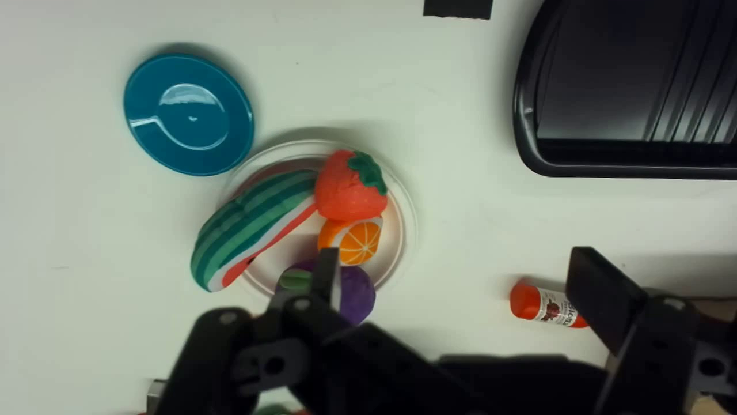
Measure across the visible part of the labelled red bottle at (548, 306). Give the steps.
Actual span ~ 3.0 cm
Edge pixels: (545, 321), (553, 291)
Span in the image = sqrt((553 - 545)**2 + (321 - 291)**2) = 31 px
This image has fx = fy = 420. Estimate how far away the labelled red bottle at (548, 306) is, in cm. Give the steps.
Depth = focal length * actual span / span in the image = 420 * 3.0 / 31 = 40.6 cm
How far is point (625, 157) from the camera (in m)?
0.348
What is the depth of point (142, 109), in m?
0.330
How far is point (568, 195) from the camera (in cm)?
39.0
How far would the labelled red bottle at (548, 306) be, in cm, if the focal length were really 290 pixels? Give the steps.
Depth = focal length * actual span / span in the image = 290 * 3.0 / 31 = 28.1 cm
